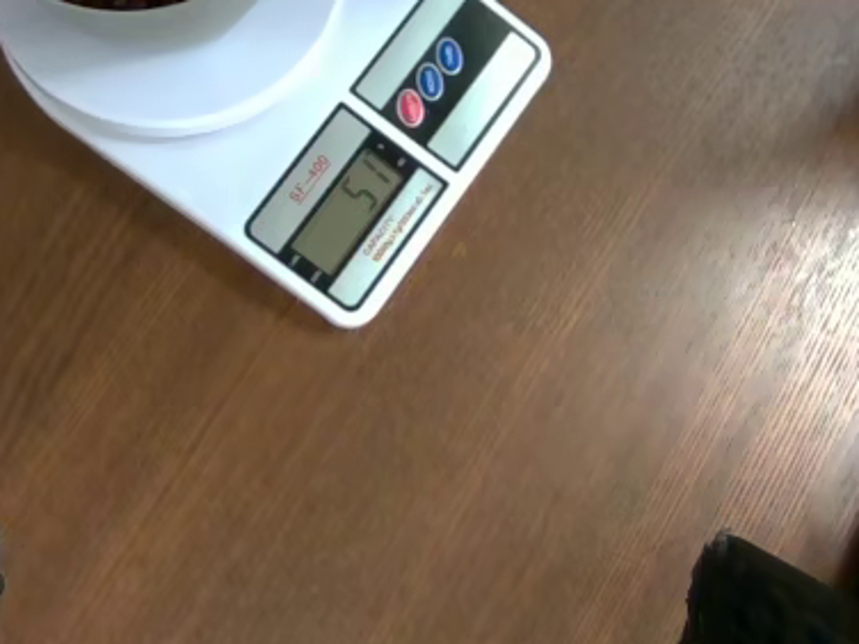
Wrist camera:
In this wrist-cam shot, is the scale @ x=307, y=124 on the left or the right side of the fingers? Left, no doubt.
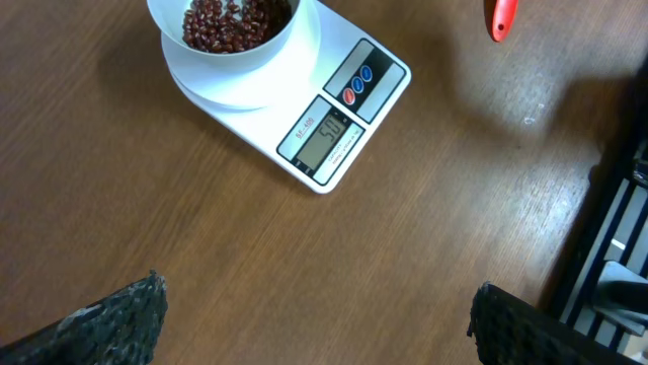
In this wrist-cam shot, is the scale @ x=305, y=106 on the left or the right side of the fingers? Left, no doubt.
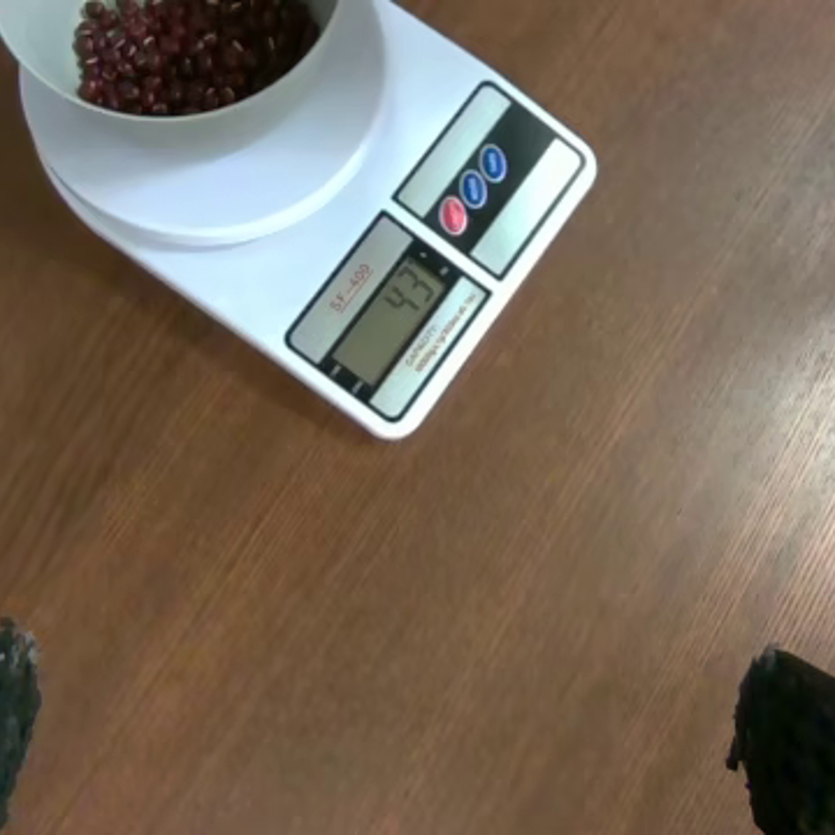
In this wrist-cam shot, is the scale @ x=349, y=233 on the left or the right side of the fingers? Left, no doubt.
